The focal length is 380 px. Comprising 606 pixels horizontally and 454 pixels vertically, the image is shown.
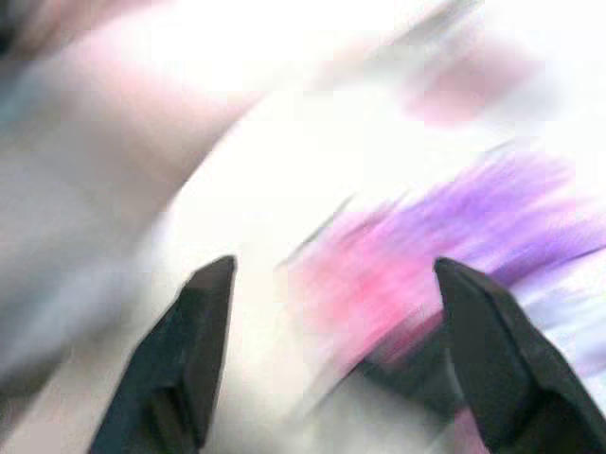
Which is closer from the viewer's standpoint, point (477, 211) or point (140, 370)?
point (140, 370)

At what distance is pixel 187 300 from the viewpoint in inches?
3.16

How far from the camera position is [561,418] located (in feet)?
0.205

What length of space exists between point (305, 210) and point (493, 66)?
18.2 centimetres

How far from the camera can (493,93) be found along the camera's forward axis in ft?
0.863

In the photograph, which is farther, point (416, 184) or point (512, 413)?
point (416, 184)

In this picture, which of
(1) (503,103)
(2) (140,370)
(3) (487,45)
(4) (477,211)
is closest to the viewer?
(2) (140,370)

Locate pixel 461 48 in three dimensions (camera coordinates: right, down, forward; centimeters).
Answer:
(12.7, -14.1, 30.5)

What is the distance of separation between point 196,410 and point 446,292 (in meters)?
0.069

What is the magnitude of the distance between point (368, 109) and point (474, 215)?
110mm

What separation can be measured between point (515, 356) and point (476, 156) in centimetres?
18.0

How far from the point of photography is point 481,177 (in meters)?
0.215

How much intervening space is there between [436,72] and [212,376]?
280 millimetres

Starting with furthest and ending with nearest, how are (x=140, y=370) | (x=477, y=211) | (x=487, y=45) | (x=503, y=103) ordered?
(x=487, y=45), (x=503, y=103), (x=477, y=211), (x=140, y=370)

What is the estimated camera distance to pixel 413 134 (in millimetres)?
247

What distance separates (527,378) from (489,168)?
0.573ft

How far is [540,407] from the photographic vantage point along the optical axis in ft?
0.215

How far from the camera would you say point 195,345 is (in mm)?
71

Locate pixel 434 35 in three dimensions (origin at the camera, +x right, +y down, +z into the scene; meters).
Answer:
(0.111, -0.160, 0.324)

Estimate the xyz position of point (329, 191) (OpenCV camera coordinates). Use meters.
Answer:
(0.017, -0.021, 0.243)

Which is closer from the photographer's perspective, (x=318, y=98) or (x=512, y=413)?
(x=512, y=413)

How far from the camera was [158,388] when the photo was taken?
6.3 cm

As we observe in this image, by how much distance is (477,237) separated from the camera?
0.667 ft
